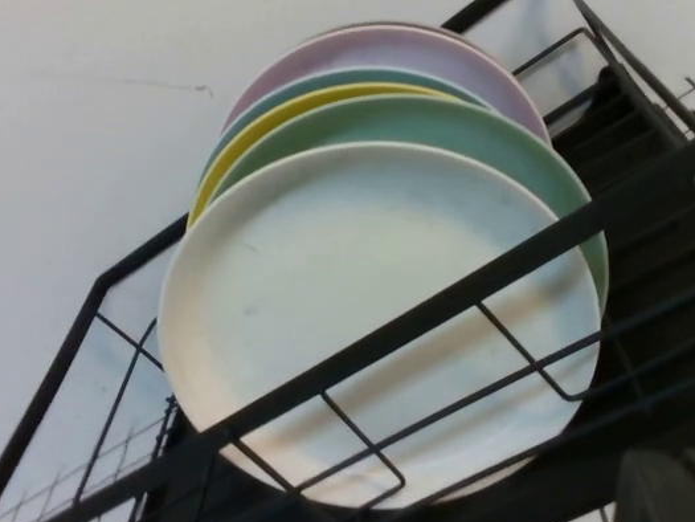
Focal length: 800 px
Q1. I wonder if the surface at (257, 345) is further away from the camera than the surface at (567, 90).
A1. No.

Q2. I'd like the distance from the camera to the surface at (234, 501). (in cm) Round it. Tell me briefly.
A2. The depth is 42 cm.

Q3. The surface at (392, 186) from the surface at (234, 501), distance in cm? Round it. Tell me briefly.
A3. I get 21 cm.

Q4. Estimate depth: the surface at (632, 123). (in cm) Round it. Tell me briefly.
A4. 42 cm, roughly.

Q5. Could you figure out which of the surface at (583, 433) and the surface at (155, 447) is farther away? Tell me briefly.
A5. That would be the surface at (155, 447).

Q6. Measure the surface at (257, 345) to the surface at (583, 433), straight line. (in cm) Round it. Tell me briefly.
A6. Estimated: 14 cm.

